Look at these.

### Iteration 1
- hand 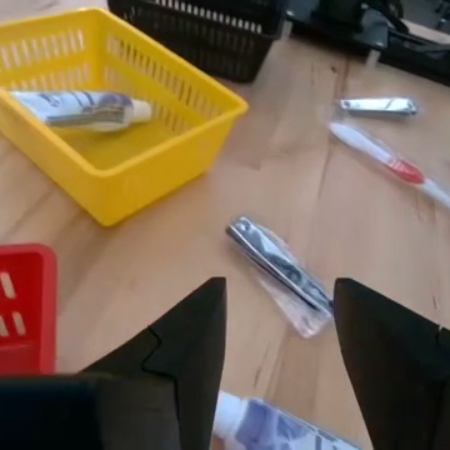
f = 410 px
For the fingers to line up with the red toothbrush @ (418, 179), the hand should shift 0.125 meters to the right.
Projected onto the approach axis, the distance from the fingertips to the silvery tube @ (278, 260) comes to 0.118 meters.
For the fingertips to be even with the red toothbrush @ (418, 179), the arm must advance 0.217 meters.

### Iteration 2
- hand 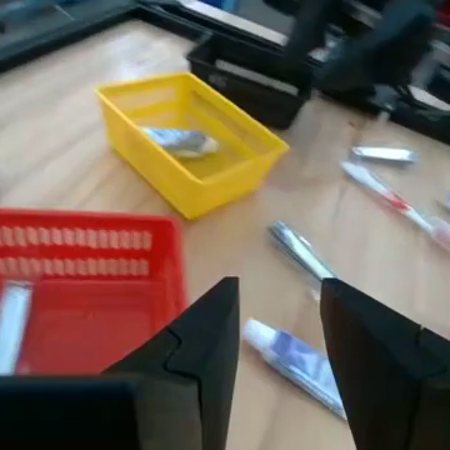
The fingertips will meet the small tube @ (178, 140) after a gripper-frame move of 0.073 meters to the left, 0.005 meters up and 0.277 meters forward.

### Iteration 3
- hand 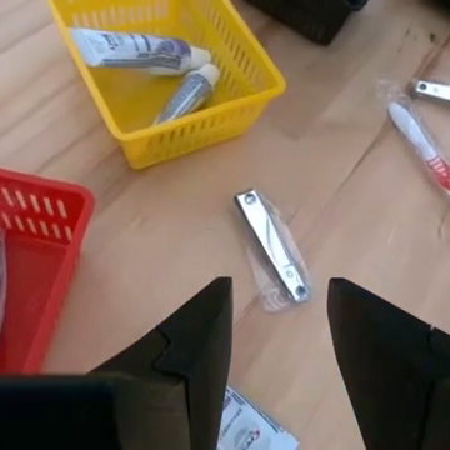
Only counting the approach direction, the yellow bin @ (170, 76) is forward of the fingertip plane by 0.229 meters.
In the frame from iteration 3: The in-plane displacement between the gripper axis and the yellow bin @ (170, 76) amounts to 0.068 meters to the left and 0.059 meters up.
